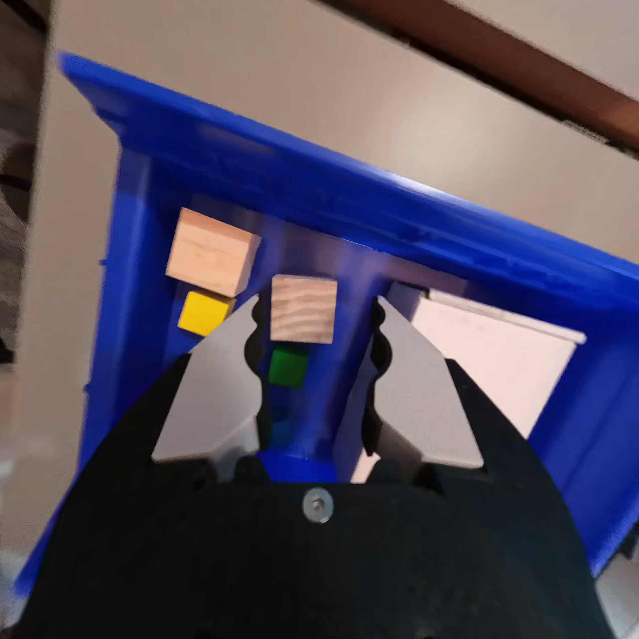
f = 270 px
<question>camera to the yellow cube at (204, 313) distance pls
Use m. Format: JSON</question>
<answer>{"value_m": 0.171}</answer>
<question>Is the pale wooden cube at (212, 250) or the blue bin at (345, 179) the nearer one? Format: JSON</question>
<answer>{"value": "blue bin"}</answer>
<question>Tell me how far into the scene point (44, 546) sits, measured from the camera. Use m. Format: JSON</question>
<answer>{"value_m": 0.129}</answer>
<question>What is the distance between the camera and point (608, 467)? Use m. Format: JSON</question>
<answer>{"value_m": 0.148}</answer>
<question>Need depth of the grained wooden cube at (302, 309) from the camera. Use m. Format: JSON</question>
<answer>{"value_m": 0.162}</answer>
